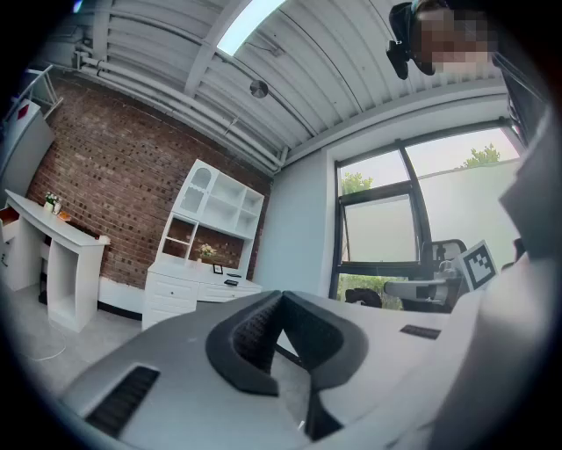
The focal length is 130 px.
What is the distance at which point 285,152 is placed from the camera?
2.108m

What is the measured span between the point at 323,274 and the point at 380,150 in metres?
1.793

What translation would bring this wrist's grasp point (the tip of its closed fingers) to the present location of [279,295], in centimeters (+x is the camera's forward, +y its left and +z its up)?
(-0.9, 0.9, -0.6)

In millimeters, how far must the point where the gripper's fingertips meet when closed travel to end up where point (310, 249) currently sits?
1327

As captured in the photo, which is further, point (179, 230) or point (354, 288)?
point (179, 230)

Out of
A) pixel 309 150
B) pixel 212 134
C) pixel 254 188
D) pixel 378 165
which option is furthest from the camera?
pixel 254 188

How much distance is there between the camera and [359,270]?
1176mm

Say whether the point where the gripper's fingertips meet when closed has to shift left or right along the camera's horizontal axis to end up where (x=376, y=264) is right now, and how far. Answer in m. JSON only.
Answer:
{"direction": "right", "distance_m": 0.914}

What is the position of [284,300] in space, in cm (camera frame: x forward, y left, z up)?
(9.9, -0.4, -6.3)

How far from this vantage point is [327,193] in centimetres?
148.3

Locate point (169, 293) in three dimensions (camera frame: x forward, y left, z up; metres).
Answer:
(0.711, 0.791, -0.495)

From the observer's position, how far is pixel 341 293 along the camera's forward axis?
126.3 cm

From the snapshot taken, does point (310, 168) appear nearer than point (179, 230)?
No

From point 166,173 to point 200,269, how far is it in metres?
1.221

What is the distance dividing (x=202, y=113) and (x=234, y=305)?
2.176 meters

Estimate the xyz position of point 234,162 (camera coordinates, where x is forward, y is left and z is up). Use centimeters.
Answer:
(193.8, 72.5, 98.2)

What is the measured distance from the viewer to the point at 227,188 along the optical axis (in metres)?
1.707

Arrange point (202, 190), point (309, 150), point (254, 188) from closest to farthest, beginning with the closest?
point (202, 190)
point (309, 150)
point (254, 188)

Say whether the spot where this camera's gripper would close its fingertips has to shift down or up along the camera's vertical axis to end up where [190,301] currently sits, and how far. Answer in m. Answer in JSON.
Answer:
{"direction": "down", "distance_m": 0.534}

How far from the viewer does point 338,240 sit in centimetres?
142.8

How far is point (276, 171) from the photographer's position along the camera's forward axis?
2.217 metres

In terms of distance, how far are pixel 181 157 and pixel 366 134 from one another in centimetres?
240.3

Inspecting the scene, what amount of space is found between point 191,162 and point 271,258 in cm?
169.8

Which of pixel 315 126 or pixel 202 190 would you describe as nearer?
pixel 202 190

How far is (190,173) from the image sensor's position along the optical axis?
1.196 m

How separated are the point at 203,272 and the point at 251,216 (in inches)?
36.84

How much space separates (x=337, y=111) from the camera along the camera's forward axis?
1.362 m
